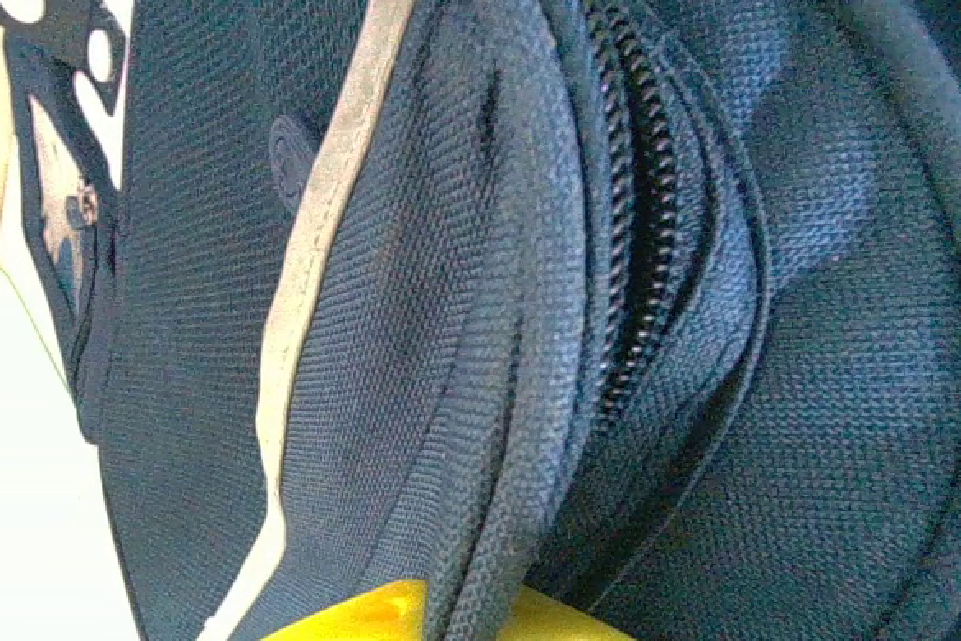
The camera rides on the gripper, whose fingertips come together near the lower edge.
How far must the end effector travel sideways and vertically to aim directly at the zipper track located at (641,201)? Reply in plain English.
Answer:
That's 2.1cm to the right and 5.8cm up.
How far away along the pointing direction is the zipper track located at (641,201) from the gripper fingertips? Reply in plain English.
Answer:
That'd be 0.6cm.
